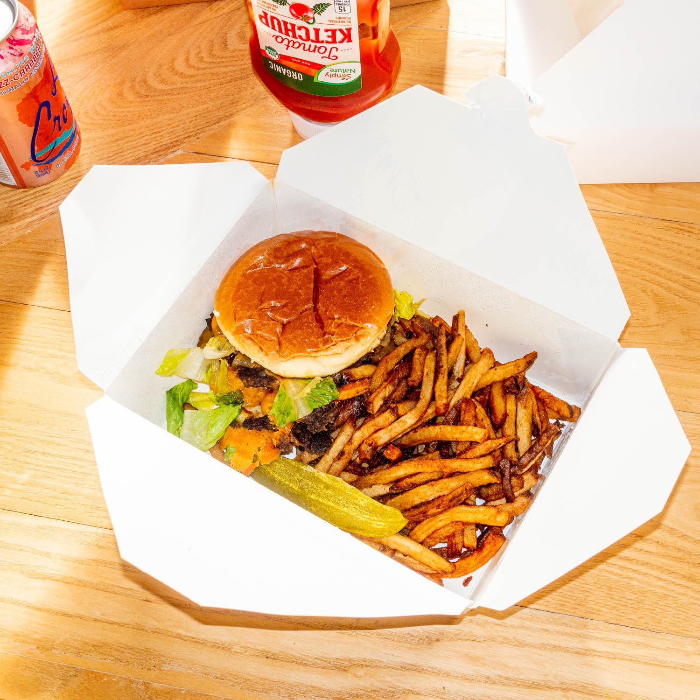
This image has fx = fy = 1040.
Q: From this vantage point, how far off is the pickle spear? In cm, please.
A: 57 centimetres
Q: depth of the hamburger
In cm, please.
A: 59 centimetres
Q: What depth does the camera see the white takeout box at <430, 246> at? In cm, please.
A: 62 centimetres
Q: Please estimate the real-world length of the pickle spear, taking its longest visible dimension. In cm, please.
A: 9 centimetres
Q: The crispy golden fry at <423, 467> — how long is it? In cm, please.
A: 8 centimetres
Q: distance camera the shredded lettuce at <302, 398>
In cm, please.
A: 60 centimetres
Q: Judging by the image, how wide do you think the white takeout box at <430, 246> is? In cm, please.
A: 32 centimetres
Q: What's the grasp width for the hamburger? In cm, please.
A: 10 centimetres
